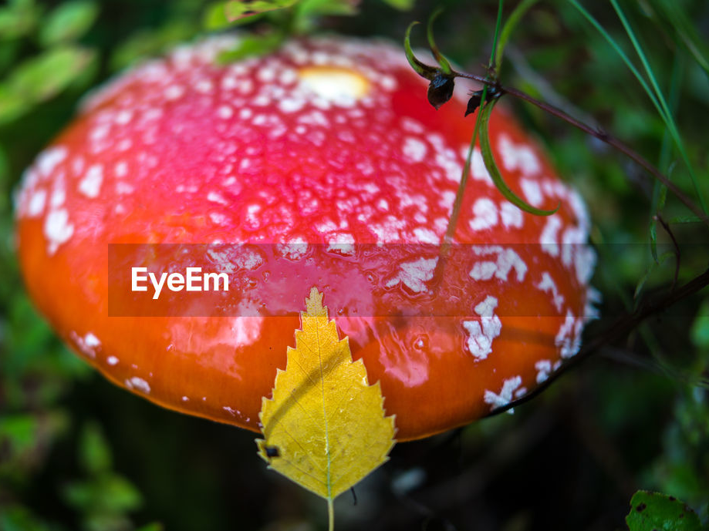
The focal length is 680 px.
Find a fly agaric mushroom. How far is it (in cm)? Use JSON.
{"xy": [302, 227], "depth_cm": 13.4}
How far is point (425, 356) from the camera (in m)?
0.13
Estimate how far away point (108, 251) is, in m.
0.14
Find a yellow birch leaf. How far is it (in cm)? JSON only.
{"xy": [323, 415], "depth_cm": 12.7}
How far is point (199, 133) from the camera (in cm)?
15.3
